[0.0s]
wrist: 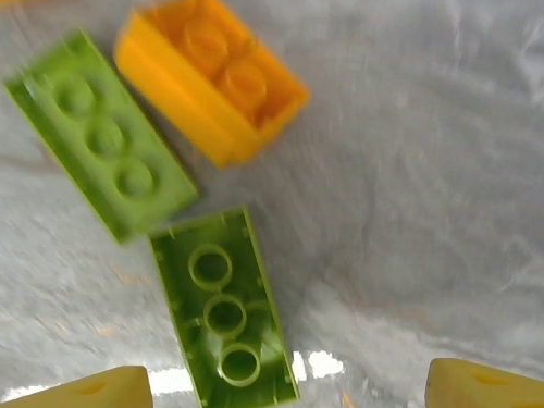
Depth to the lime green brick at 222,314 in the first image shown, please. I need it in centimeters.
Looks like 13.4 cm.

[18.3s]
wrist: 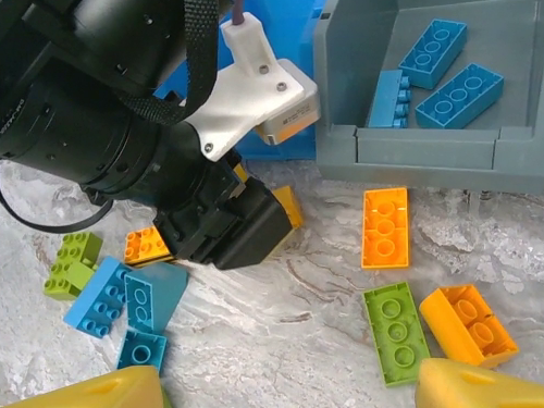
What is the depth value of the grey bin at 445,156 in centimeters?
The grey bin at 445,156 sits about 27.9 cm away.

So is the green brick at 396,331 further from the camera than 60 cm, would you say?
no

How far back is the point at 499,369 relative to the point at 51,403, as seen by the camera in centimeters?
Just about 17.3 cm.

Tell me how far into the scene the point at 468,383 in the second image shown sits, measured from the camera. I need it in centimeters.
The depth is 7.5 cm.

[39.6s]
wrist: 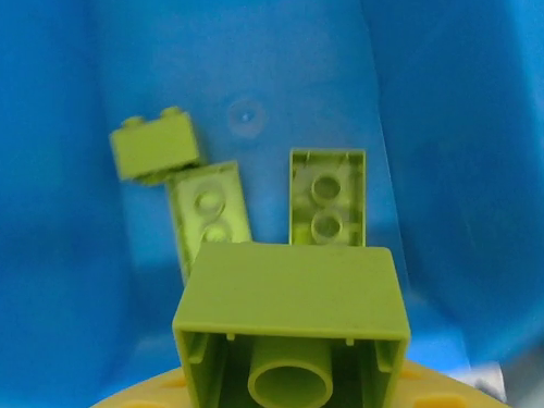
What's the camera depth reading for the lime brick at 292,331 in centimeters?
That's 5.3 cm.

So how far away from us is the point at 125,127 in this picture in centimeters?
Its depth is about 17.3 cm.

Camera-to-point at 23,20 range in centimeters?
14.4 cm from the camera.

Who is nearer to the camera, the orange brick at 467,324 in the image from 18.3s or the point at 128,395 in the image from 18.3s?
Should be the point at 128,395 in the image from 18.3s.

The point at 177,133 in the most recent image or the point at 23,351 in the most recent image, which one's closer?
That's the point at 23,351 in the most recent image.

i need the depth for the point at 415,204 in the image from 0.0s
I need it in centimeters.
I'd estimate 15.2 cm.

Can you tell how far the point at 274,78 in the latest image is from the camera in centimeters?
The point at 274,78 in the latest image sits about 20.3 cm away.

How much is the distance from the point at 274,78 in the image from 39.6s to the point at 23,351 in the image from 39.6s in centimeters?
Close to 15.0 cm.

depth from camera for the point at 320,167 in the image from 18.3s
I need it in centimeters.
Depth: 32.3 cm.

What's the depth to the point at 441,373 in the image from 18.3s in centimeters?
The camera is 7.9 cm from the point at 441,373 in the image from 18.3s.

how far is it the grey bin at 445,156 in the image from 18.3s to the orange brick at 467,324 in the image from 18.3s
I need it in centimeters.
Estimated: 10.9 cm.

